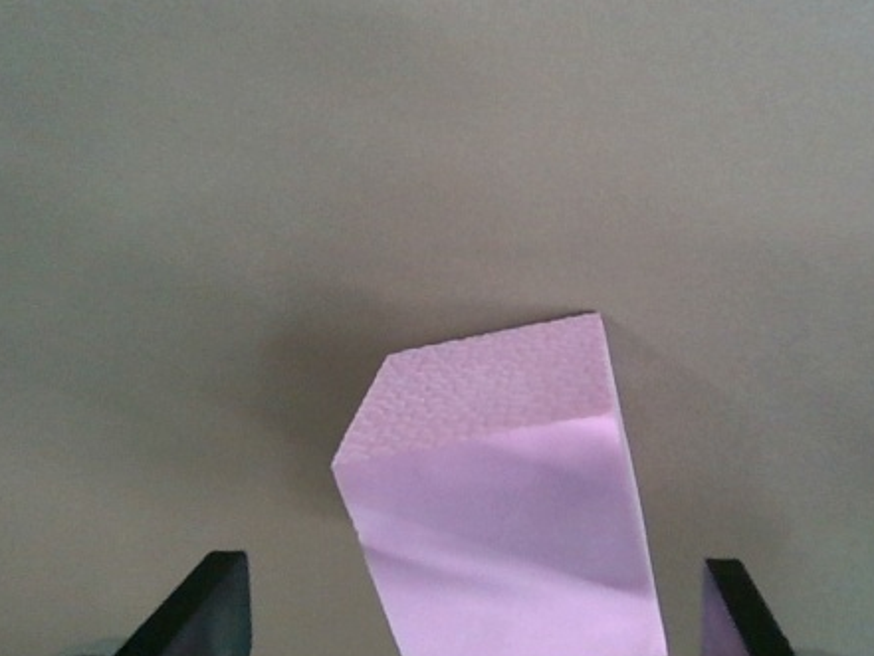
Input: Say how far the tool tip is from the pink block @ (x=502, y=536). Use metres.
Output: 0.020
